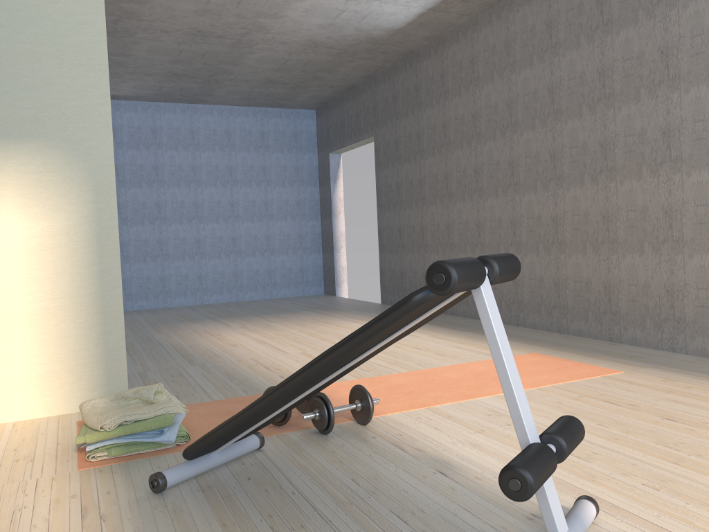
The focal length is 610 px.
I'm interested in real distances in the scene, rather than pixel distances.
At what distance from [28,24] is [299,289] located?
640 centimetres

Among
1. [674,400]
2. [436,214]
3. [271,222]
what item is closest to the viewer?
[674,400]

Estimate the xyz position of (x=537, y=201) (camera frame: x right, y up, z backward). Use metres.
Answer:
(1.47, 0.52, -4.94)

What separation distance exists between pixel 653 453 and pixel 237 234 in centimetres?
718

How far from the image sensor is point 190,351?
4.74 m

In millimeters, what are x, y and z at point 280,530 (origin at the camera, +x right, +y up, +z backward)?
(-207, -742, -1721)

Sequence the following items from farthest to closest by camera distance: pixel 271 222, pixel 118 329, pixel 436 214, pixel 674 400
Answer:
pixel 271 222, pixel 436 214, pixel 118 329, pixel 674 400

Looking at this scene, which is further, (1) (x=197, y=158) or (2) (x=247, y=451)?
(1) (x=197, y=158)

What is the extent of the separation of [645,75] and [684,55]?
28 centimetres

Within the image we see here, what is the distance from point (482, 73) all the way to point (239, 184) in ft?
14.2

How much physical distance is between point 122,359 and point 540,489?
236cm

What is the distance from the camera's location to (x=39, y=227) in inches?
118

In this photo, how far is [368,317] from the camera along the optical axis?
630 cm

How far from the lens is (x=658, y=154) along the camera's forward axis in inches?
154

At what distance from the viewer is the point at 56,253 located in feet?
9.97

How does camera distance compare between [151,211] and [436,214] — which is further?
[151,211]

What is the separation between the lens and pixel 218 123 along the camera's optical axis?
8.59 meters

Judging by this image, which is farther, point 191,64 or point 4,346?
point 191,64

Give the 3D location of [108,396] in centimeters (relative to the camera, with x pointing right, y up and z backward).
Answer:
(-104, -55, -260)

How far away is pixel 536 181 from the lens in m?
4.93

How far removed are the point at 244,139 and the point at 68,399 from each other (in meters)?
6.18

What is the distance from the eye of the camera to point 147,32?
556cm

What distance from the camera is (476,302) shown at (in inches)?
61.5
